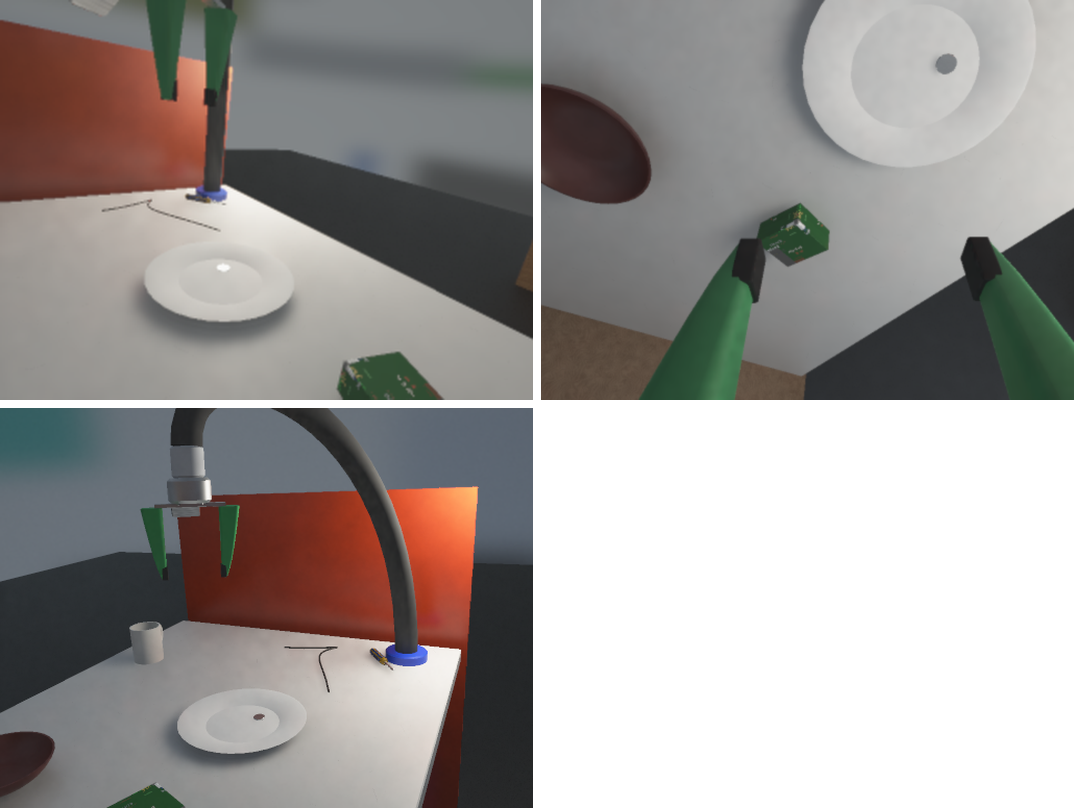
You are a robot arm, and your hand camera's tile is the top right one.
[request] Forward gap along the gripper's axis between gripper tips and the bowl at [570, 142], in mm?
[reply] Roughly 264 mm.
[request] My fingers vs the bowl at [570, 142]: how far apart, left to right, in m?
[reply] Left by 0.329 m.
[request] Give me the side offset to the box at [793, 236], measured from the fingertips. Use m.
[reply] Left by 0.073 m.
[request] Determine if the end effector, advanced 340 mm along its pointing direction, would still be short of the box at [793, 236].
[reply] No.
